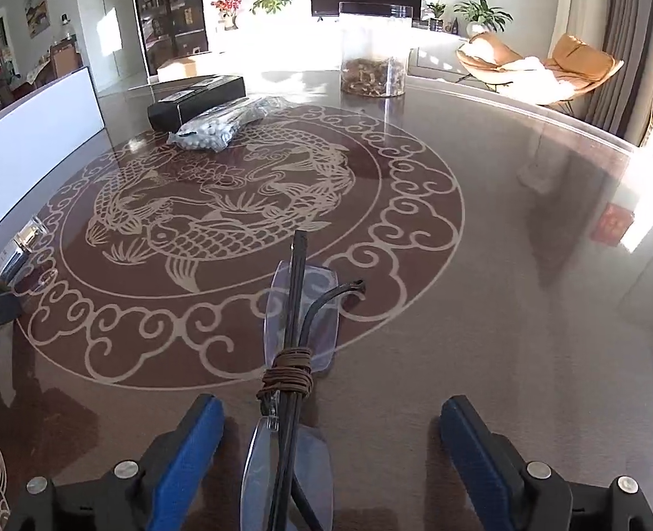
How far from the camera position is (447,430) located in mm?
102

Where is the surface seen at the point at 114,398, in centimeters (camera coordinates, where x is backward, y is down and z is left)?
(-12.0, 5.5, 9.3)

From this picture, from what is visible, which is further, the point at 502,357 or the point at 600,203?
the point at 600,203

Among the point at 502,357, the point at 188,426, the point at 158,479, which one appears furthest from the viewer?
the point at 502,357

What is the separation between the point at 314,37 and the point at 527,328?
297.5 centimetres

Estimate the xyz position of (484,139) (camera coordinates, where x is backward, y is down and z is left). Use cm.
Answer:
(-29.2, -12.6, -15.1)

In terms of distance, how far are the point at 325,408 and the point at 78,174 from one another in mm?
348

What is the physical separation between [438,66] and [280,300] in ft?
9.039

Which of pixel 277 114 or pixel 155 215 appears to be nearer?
pixel 155 215

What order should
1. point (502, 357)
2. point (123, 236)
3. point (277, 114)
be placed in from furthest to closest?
point (277, 114), point (123, 236), point (502, 357)

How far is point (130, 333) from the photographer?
14.4 centimetres

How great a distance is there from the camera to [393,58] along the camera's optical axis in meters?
0.342

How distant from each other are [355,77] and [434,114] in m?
0.113

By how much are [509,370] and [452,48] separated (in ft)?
9.158

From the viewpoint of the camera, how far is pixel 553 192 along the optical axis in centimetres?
23.2

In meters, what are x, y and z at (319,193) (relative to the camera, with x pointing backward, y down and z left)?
(-0.218, -0.047, 0.004)

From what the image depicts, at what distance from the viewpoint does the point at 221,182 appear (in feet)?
0.772

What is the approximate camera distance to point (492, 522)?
0.191 ft

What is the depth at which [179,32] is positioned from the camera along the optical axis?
2.536m

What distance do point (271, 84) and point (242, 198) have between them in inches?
11.95

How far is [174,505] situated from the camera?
0.063 metres

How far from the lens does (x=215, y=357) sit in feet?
0.444

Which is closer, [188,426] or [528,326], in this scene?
[188,426]
